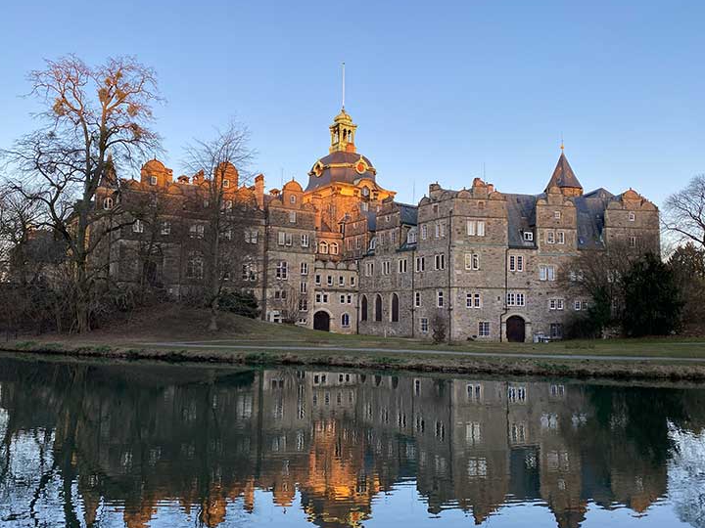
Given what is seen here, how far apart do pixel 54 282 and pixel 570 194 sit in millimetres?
49920

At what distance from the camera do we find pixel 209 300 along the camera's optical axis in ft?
149

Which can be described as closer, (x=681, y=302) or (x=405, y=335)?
(x=681, y=302)

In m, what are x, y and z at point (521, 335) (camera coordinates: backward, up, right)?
(-53.39, -5.37, 12.59)

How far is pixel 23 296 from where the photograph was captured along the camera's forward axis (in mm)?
41282

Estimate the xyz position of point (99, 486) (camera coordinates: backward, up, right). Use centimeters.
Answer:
(-1084, -340, -386)

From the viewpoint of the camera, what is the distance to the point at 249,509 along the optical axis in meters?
9.97

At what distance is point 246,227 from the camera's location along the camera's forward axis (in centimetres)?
4966

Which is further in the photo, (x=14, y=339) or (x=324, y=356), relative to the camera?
(x=14, y=339)

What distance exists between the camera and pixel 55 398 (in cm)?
1995

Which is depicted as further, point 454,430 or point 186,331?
point 186,331

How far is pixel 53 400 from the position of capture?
19562 millimetres

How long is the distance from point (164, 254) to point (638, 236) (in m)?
35.6

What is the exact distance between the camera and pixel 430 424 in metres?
17.1

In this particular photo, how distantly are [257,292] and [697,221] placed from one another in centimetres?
3322

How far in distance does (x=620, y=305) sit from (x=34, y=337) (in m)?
36.9

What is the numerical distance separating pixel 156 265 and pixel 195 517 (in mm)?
42948

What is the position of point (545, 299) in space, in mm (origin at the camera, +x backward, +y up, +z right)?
(-53304, -2663, 14386)

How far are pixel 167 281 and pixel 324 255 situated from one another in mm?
19971

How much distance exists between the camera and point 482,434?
52.7 ft

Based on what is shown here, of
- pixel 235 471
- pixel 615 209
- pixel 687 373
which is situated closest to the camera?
pixel 235 471

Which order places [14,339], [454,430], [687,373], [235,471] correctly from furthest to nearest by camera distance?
1. [14,339]
2. [687,373]
3. [454,430]
4. [235,471]

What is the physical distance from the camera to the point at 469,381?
2649cm
